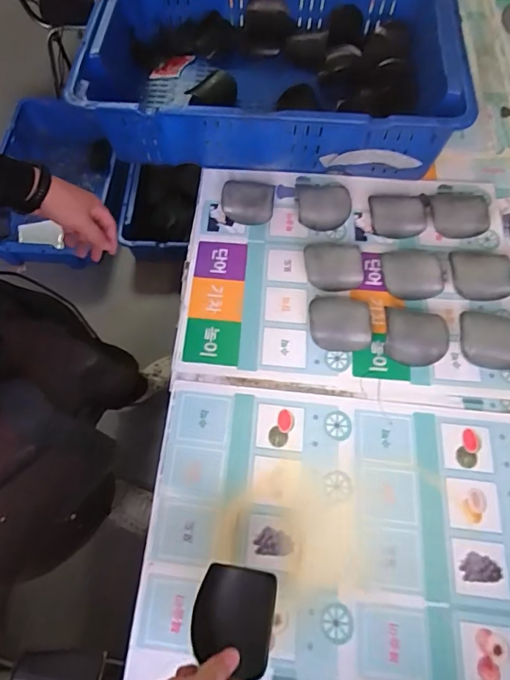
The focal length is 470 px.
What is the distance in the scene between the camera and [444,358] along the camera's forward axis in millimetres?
745

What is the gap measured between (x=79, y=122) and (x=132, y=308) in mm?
814

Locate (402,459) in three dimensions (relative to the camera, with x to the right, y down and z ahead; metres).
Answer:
(0.204, 0.159, 0.704)

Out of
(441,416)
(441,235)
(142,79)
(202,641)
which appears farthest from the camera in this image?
(142,79)

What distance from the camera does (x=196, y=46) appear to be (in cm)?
92.7

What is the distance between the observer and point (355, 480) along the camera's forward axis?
0.70 m

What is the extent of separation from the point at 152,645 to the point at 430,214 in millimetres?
754

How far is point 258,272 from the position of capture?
2.584 feet

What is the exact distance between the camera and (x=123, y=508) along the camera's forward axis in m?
1.35

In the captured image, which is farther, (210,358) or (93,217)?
(210,358)

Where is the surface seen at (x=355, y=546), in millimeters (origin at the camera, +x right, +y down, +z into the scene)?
(129, 258, 673)

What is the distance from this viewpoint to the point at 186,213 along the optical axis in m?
1.49

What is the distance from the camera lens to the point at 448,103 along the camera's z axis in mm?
720

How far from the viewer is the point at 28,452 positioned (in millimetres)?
445

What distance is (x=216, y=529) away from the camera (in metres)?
0.67

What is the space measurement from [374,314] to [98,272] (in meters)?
1.09

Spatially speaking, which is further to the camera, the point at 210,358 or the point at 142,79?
the point at 142,79

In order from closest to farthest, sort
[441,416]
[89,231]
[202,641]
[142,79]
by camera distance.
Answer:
[202,641] → [89,231] → [441,416] → [142,79]

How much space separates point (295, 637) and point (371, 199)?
643 millimetres

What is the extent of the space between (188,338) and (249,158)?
0.35m

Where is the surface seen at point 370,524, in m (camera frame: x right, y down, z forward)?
(0.150, 0.235, 0.680)

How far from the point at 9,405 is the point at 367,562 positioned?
1.616ft

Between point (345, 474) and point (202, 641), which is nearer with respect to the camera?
point (202, 641)
